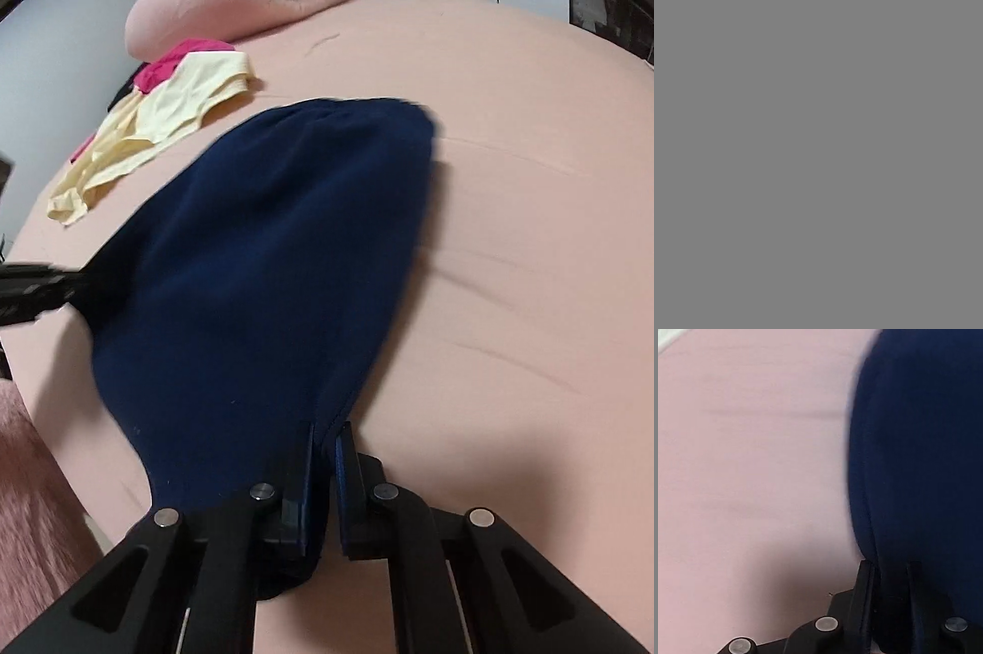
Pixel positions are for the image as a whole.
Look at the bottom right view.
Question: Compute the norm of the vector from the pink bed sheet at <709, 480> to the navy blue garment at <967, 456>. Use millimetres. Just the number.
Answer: 153

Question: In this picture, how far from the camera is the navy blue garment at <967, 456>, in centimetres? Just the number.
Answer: 13.8

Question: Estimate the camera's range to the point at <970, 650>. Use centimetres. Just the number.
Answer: 5.5

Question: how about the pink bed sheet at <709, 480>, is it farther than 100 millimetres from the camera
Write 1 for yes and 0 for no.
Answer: 1

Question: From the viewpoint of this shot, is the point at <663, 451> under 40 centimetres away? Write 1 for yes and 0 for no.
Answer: 1

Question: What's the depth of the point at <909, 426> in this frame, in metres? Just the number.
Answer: 0.144

